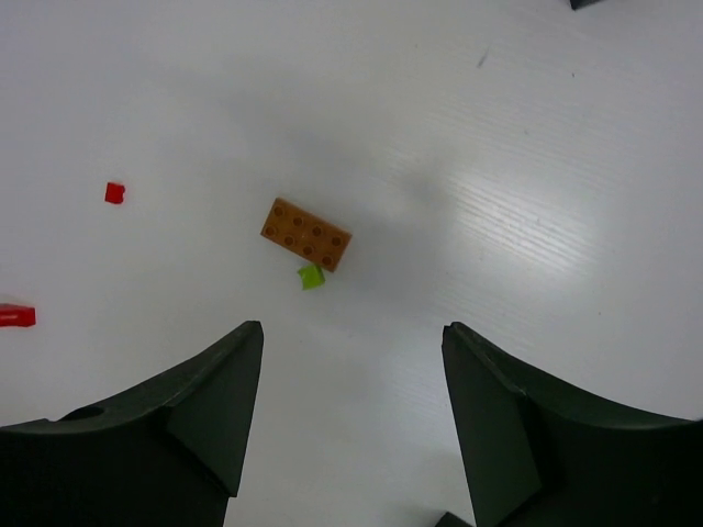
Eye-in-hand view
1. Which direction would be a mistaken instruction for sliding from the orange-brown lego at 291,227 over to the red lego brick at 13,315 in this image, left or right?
right
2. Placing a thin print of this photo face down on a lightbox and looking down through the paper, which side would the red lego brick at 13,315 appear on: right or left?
right
